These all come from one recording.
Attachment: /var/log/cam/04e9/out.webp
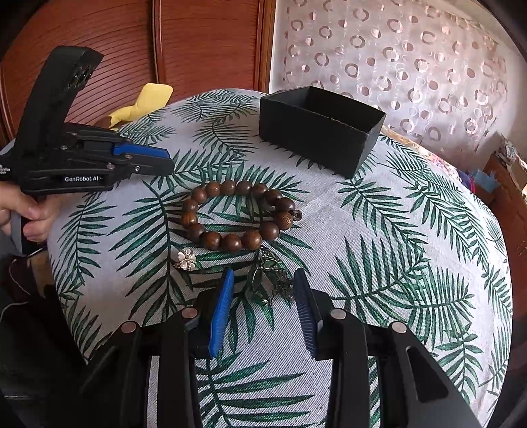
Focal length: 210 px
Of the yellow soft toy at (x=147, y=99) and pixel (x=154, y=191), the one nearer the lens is pixel (x=154, y=191).
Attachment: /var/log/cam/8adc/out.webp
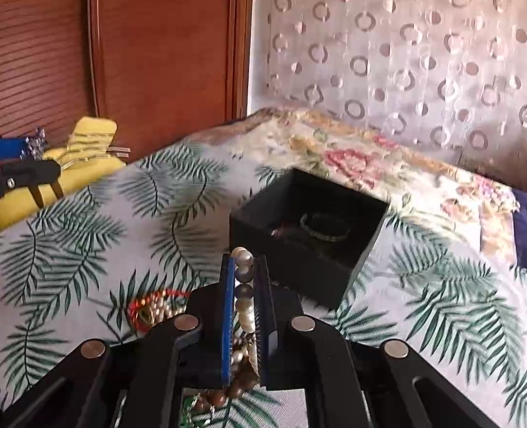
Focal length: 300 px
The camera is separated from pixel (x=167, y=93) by 1.066 m.
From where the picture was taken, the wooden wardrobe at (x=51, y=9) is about 0.540 m away.
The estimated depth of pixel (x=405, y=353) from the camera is 0.068 m.
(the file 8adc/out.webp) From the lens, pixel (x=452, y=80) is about 1.522 m away.
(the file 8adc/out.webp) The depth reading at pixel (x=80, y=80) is 0.744 m.
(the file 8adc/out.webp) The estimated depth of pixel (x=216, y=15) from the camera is 1.080 m.
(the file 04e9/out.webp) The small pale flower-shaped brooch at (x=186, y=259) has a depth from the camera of 0.126 m.
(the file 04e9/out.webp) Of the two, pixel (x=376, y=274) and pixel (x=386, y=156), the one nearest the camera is pixel (x=376, y=274).
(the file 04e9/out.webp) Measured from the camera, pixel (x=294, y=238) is 0.153 m away.
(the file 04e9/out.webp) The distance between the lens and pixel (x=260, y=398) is 0.078 m.
